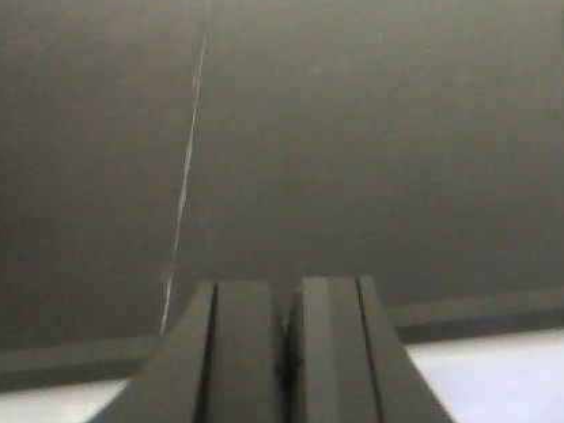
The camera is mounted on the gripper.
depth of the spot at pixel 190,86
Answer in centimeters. 45.1 centimeters
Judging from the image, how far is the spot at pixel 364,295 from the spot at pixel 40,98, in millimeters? 411 millimeters
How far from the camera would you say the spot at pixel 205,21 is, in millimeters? 529 millimeters
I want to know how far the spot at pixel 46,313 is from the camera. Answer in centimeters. 31.1 centimeters
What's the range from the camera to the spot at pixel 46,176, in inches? 15.5 inches
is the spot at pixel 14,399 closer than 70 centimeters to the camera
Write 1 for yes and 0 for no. 1
